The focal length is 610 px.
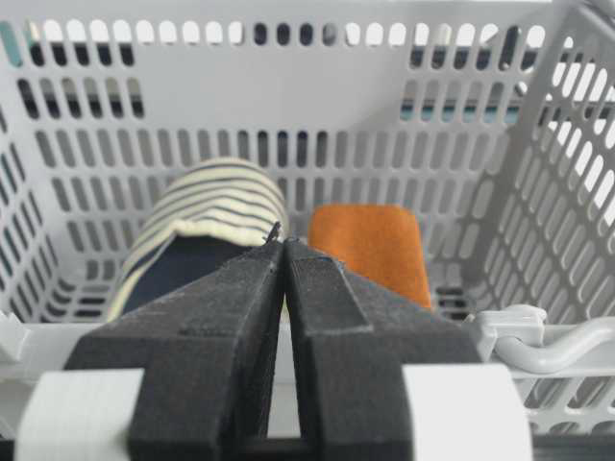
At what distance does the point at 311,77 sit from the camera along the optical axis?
0.443m

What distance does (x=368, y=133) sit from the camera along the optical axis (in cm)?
47.2

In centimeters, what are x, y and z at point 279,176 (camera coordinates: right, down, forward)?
(-1.4, -4.0, 49.0)

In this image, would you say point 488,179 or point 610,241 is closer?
point 610,241

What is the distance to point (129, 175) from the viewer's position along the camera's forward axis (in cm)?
50.1

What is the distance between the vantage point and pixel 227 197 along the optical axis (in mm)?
424

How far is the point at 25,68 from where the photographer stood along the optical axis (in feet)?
1.417

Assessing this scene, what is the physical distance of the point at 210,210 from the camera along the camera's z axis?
406 millimetres

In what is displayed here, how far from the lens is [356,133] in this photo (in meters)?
0.470

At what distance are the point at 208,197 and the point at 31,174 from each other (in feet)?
0.476

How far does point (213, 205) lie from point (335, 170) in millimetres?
118

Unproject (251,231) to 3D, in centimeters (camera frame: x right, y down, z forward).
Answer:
(-2.9, 0.3, 39.6)

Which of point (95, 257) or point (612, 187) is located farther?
point (95, 257)

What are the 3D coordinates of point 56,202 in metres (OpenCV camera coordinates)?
(-0.196, -0.020, 0.498)

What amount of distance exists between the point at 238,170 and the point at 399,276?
5.68 inches

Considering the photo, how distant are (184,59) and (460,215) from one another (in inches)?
10.27

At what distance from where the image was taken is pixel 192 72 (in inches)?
17.36

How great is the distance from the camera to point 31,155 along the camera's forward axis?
46.2 cm

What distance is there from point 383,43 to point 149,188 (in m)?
0.224

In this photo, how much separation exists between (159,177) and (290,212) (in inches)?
4.42
